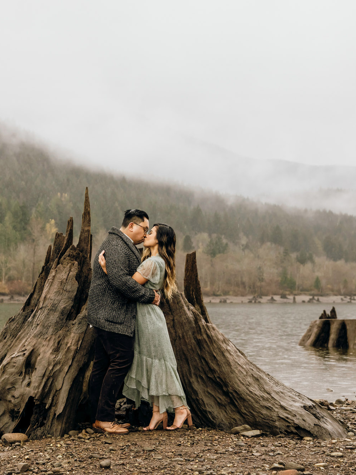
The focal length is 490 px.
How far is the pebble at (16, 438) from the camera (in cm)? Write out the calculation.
Edge pixels: (1, 439), (28, 437)
True span ~ 36.7 cm
Span in the image = sqrt((28 - 1)**2 + (439 - 437)**2) = 27 px
Depth = focal length * true span / span in the image = 490 * 36.7 / 27 = 666.0 cm
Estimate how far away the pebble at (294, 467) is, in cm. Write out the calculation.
Edge pixels: (284, 465), (304, 468)
True span ~ 23.8 cm
Span in the image = sqrt((304 - 284)**2 + (468 - 465)**2) = 20 px
Depth = focal length * true span / span in the image = 490 * 23.8 / 20 = 583.1 cm
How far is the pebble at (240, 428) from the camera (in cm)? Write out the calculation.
Edge pixels: (230, 432), (250, 426)
True span ~ 31.3 cm
Span in the image = sqrt((250 - 230)**2 + (432 - 426)**2) = 21 px
Depth = focal length * true span / span in the image = 490 * 31.3 / 21 = 730.3 cm
